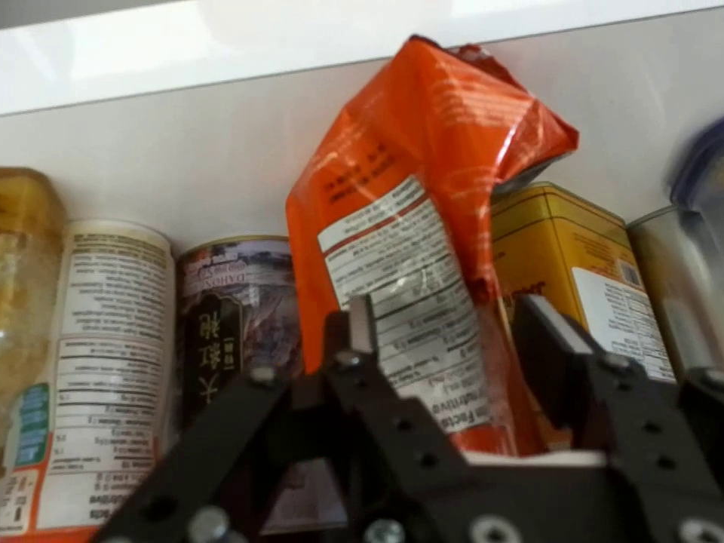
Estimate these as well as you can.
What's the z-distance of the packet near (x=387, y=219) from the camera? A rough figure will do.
Approx. 0.18 meters

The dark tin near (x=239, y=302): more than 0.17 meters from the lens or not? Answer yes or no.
Yes

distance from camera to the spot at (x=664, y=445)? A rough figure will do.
Approx. 0.09 meters

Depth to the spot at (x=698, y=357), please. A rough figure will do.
Approx. 0.27 meters

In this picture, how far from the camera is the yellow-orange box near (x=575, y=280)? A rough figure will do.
Approx. 0.25 meters

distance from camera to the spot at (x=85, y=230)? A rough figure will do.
Approx. 0.25 meters

